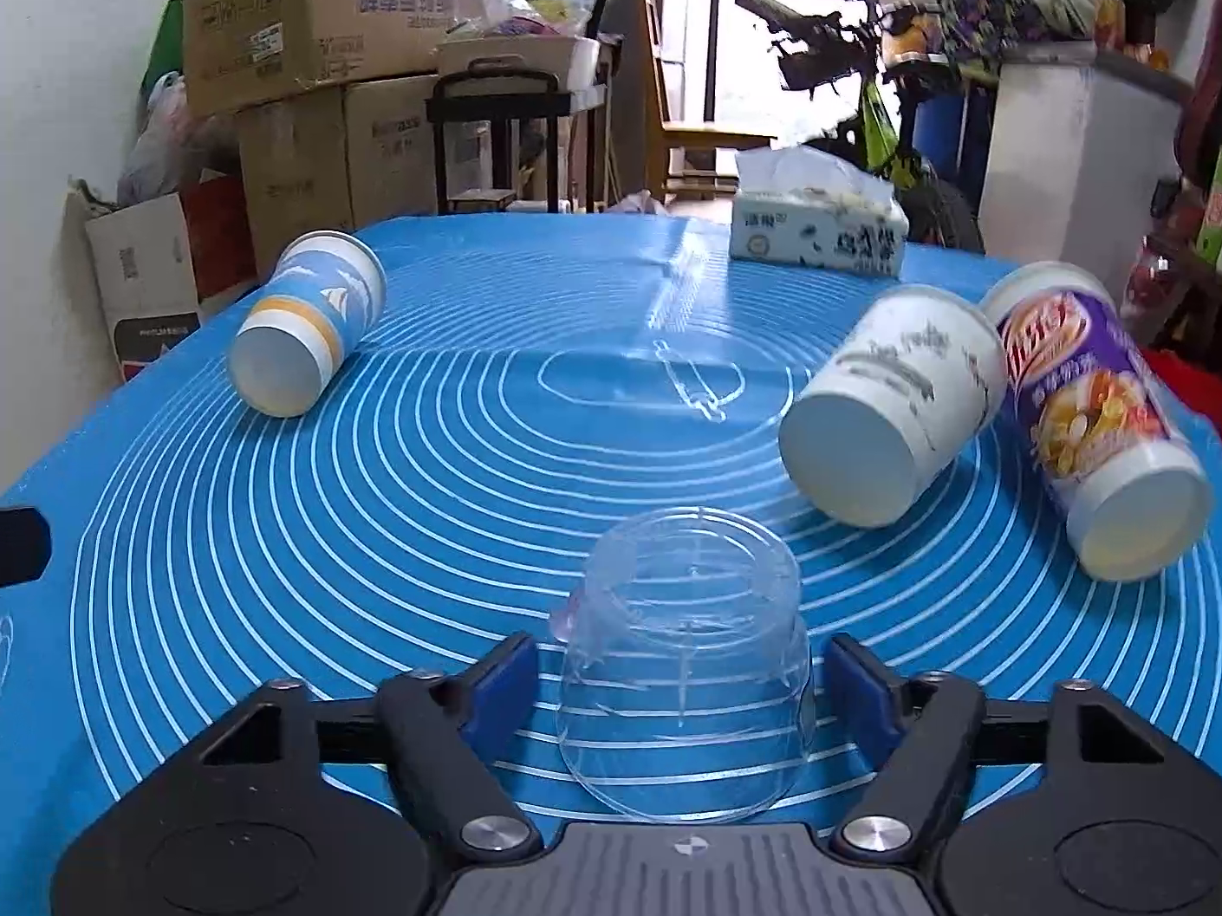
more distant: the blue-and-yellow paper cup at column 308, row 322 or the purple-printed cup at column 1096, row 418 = blue-and-yellow paper cup
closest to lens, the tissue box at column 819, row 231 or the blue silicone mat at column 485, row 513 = blue silicone mat
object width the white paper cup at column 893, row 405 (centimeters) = 5
